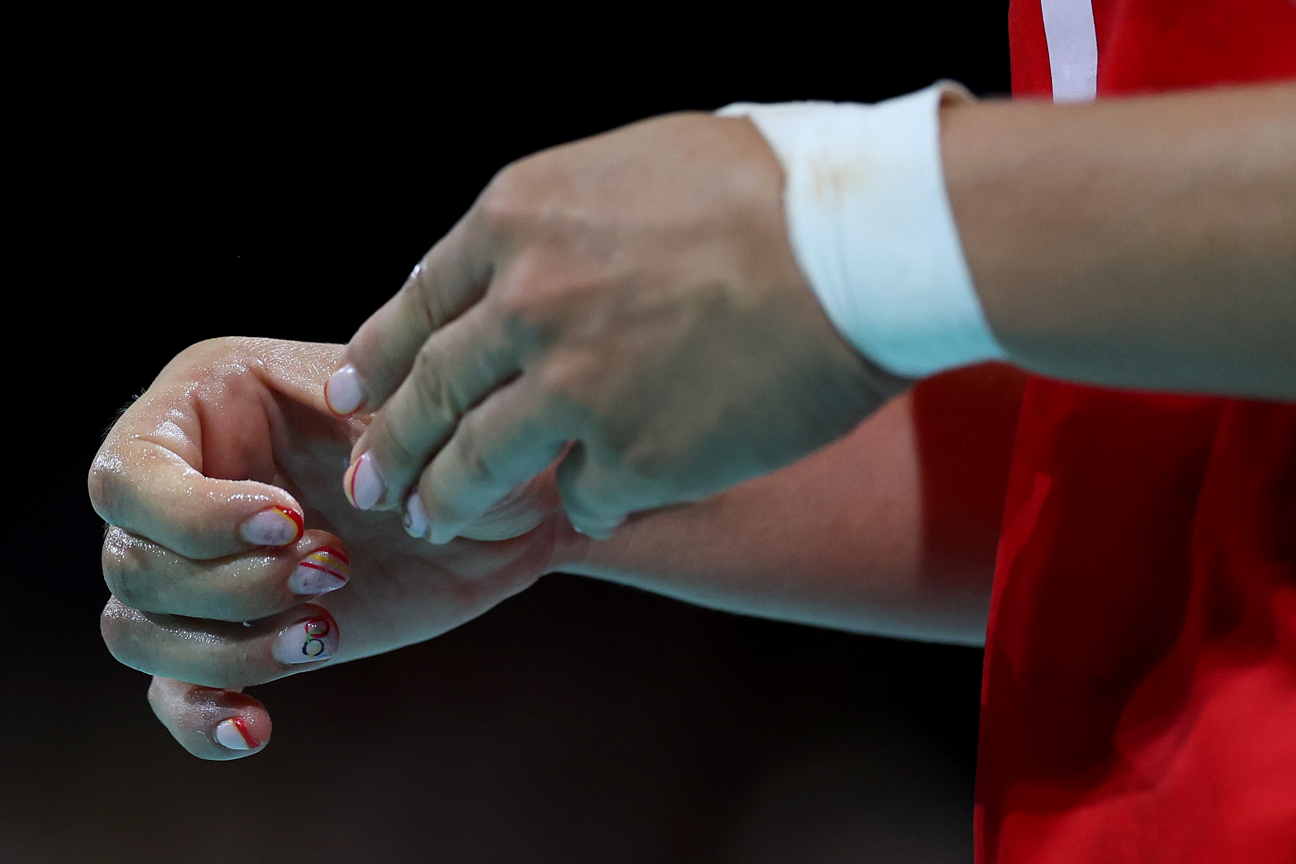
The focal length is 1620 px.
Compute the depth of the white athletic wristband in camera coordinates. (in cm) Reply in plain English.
The z-distance from the camera to the white athletic wristband is 34 cm.
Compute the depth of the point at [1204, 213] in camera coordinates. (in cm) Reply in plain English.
The z-distance from the camera to the point at [1204, 213] is 33 cm.
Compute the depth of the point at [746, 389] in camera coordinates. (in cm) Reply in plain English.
The z-distance from the camera to the point at [746, 389] is 35 cm.
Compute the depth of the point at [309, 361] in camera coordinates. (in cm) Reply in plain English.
The z-distance from the camera to the point at [309, 361] is 51 cm.
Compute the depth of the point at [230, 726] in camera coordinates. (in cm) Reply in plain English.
The z-distance from the camera to the point at [230, 726] is 48 cm.
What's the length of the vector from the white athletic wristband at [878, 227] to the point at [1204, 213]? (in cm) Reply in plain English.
The estimated distance from the point at [1204, 213] to the white athletic wristband at [878, 227] is 7 cm.
